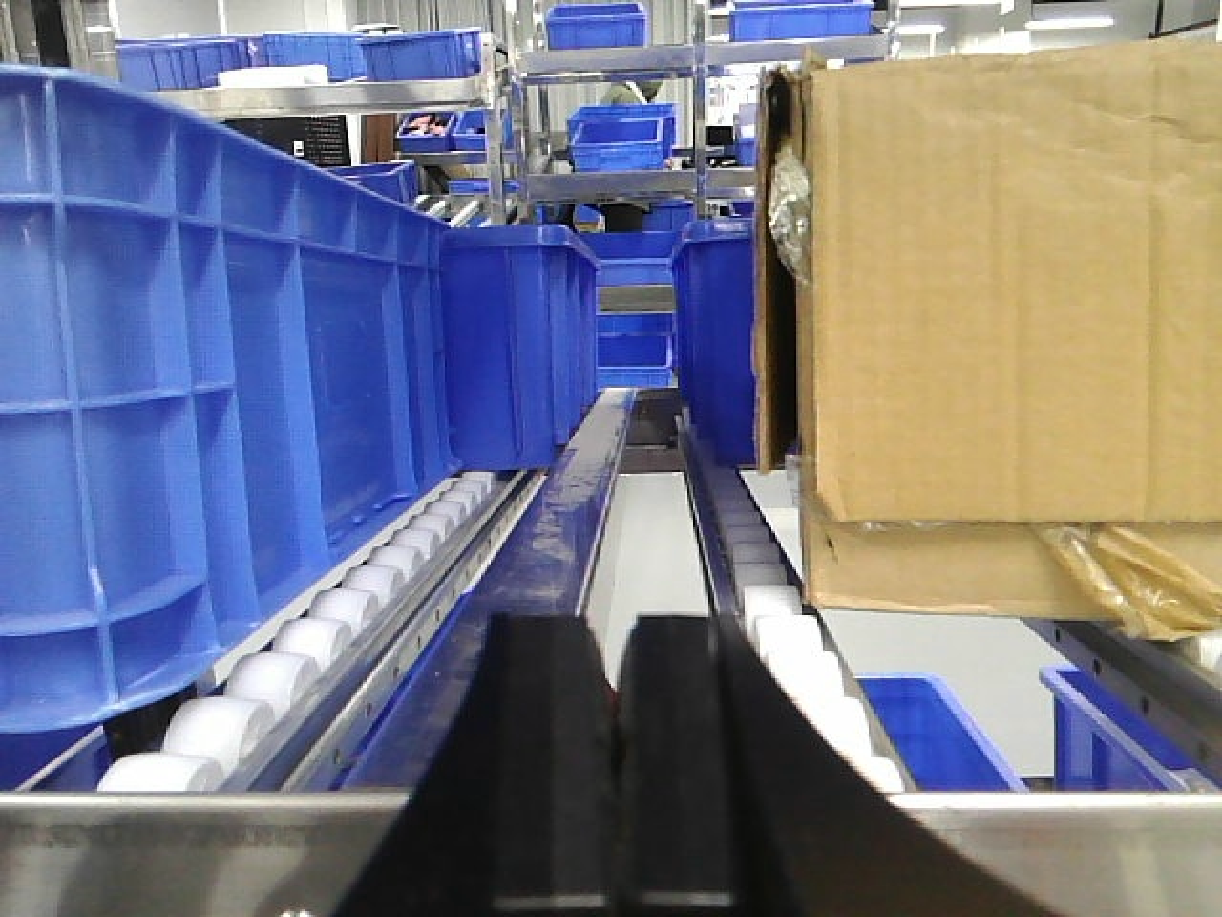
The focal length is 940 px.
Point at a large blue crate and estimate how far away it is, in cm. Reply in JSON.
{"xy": [516, 281], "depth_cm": 65.5}
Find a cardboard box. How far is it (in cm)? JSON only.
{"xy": [999, 348], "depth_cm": 32.7}
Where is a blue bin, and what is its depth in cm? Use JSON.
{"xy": [944, 749], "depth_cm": 114.9}
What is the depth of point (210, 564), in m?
0.293
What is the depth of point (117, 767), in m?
0.249
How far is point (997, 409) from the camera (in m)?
0.329
